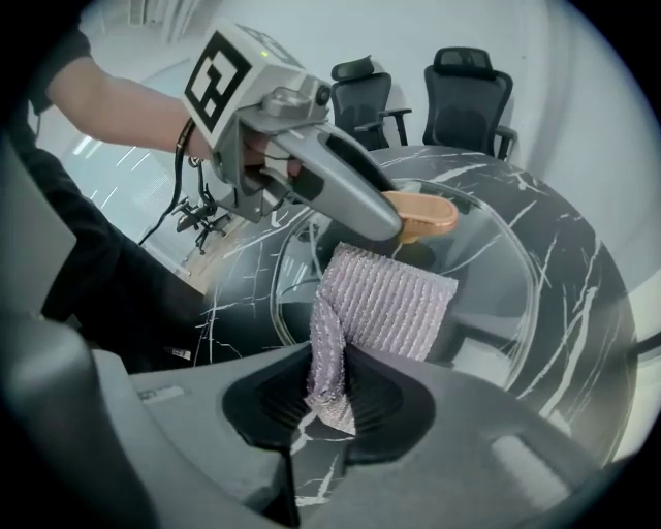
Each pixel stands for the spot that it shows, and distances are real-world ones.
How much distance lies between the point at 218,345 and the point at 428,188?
38.7cm

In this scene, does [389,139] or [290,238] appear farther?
[389,139]

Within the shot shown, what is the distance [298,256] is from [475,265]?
21.5 cm

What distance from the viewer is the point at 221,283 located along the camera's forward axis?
8.91 inches

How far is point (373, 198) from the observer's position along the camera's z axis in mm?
89

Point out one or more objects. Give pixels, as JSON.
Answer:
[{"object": "mesh cloth", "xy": [390, 302]}]

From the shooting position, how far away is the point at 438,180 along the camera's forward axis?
22.8 cm

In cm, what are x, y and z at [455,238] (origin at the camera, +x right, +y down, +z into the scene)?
(15.0, -3.4, 15.9)

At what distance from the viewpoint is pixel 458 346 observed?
103 mm

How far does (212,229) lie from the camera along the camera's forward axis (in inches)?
71.86

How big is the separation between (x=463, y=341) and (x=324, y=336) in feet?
0.395

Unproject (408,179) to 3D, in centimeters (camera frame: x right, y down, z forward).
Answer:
(13.7, -15.7, 24.4)

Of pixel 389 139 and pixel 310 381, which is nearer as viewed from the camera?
pixel 310 381

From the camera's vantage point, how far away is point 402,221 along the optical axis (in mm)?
102

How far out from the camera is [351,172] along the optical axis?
0.087m

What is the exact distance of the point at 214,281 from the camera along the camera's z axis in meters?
0.236

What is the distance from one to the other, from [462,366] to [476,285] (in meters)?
0.080

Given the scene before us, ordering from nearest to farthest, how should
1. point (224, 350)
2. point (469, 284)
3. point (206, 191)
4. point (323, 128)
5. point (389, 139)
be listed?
point (323, 128) → point (469, 284) → point (224, 350) → point (389, 139) → point (206, 191)
